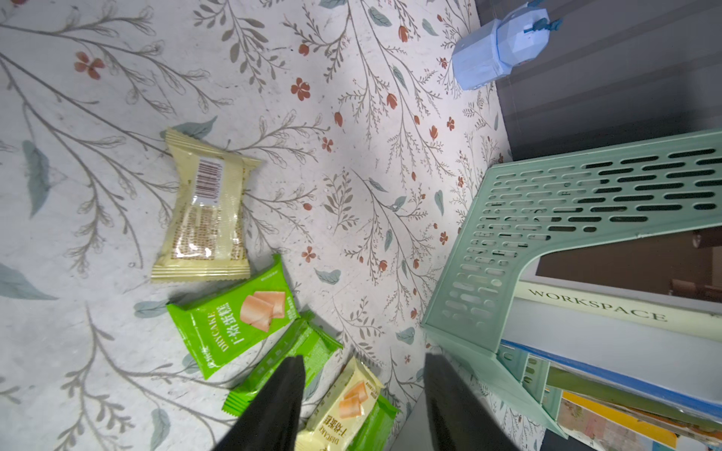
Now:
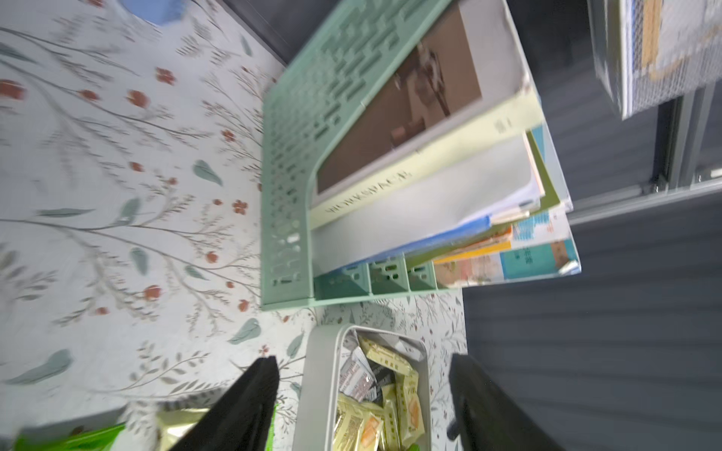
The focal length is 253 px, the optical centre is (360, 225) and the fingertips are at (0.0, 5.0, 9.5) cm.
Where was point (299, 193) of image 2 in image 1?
[512, 262]
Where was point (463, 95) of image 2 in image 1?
out of view
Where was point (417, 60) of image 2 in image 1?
out of view
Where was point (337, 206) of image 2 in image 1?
[545, 294]
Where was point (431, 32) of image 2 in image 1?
out of view
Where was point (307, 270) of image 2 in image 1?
[497, 327]
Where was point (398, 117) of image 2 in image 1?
[692, 272]
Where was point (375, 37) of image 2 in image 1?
[677, 191]
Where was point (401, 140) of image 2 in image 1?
[685, 293]
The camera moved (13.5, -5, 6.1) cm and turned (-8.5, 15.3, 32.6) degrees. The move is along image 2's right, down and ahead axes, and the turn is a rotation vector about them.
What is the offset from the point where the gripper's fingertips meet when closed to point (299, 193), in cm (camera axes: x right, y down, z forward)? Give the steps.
Match in image 1: (512, 262)
Lens distortion: small
Without the rotation = (512, 262) rotated by (8.5, -15.3, -32.6) degrees = (422, 163)
Shift in x = 422 - 299 = 123 px
Pixels from centre = 422 - 360 = 62 px
Depth = (focal length * move right - pixels from centre * move ahead) / shift = (253 * 13.5 - 62 * 6.1) / 123 = (3415.5 - 378.2) / 123 = 3037.3 / 123 = 24.7 cm
Right of the camera ~ -5.9 cm
Down from the camera ~ -2.9 cm
From the fingertips = (right, down, depth) - fingertips = (-5.9, -2.9, 24.7) - (0.0, 5.0, 9.5) = (-5.9, -7.9, 15.2) cm
Is that point where the fingertips would close? no
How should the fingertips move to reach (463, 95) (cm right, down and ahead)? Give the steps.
Match in image 1: out of view, so can't triangulate
Depth by eye ~ 14.7 cm
Right of the camera ~ 6.0 cm
Down from the camera ~ -7.1 cm
From the fingertips = (right, down, depth) - fingertips = (6.0, -7.1, 14.7) - (0.0, 5.0, 9.5) = (6.0, -12.1, 5.2) cm
Is that point where the fingertips would close? no
